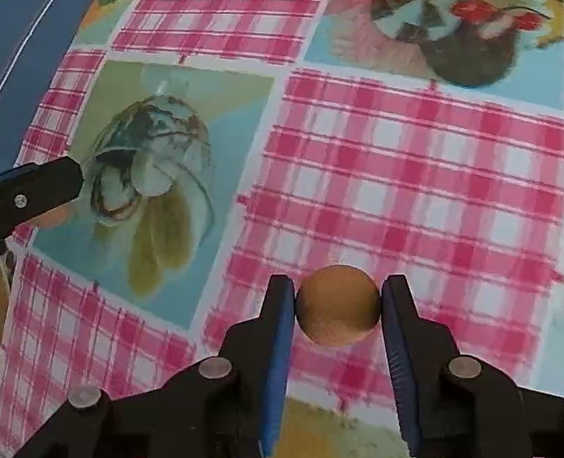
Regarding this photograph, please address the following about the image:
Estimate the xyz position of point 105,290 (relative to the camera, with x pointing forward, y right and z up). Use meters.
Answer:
(0.189, -0.084, -0.031)

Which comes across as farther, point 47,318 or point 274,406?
point 47,318

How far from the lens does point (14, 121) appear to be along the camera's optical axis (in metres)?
0.247

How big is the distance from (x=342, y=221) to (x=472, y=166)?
5.4 centimetres

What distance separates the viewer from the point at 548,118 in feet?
0.460

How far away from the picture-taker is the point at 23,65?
0.261 meters

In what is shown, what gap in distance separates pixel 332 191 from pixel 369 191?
0.015m

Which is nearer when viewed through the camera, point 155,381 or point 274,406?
point 274,406

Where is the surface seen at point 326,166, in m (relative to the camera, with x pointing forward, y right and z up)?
(0.167, 0.018, 0.025)

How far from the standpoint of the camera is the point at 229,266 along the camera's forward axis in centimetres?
17.2

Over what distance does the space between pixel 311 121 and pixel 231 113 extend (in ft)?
0.126

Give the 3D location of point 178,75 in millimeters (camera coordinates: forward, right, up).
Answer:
(201, -54, 76)

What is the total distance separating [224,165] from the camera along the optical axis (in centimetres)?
18.2

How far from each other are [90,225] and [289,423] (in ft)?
0.435

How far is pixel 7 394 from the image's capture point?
0.658 ft

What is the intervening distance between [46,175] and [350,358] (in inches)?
5.45

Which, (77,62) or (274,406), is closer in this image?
(274,406)

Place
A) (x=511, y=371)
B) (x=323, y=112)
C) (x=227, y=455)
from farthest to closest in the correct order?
1. (x=323, y=112)
2. (x=511, y=371)
3. (x=227, y=455)

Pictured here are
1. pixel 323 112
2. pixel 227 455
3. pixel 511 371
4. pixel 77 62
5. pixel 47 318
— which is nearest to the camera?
pixel 227 455

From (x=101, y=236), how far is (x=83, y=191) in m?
0.030

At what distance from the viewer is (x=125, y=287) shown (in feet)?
0.611

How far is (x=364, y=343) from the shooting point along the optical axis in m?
0.150

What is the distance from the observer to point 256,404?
0.075 m
